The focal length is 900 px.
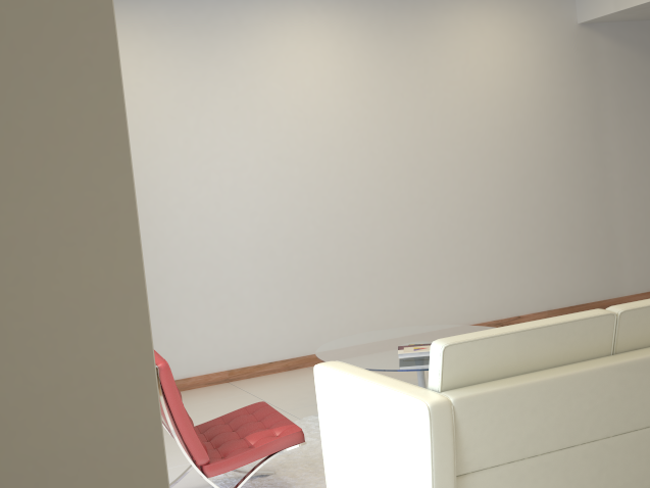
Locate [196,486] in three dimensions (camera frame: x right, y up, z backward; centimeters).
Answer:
(-68, -128, -480)

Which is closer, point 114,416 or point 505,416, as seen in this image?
point 114,416

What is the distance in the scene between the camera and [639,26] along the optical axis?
29.7 feet

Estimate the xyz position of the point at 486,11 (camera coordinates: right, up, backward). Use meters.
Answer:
(1.47, 2.13, -8.32)

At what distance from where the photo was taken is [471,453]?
3253mm

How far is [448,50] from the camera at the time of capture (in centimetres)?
816

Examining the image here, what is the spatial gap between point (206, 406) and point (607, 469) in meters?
3.60

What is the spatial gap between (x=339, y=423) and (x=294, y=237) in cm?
384

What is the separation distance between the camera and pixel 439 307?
8.16 metres

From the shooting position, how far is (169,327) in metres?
7.13

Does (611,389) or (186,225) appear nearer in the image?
(611,389)

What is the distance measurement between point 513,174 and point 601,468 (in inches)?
205

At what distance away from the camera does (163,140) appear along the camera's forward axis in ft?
23.2

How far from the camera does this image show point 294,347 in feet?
24.9

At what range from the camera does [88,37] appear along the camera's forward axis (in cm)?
113

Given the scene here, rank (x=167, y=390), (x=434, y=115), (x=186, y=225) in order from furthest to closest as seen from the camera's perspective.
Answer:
(x=434, y=115) → (x=186, y=225) → (x=167, y=390)

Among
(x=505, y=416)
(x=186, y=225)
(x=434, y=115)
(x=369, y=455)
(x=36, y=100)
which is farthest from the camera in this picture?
(x=434, y=115)

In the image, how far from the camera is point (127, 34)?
6.94m

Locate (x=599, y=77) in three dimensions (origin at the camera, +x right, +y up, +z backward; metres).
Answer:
(2.65, 1.62, -8.86)

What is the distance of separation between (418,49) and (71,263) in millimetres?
7214

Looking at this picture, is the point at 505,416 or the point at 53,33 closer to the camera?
the point at 53,33

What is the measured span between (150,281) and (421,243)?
2.47m

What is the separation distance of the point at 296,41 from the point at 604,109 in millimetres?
3262
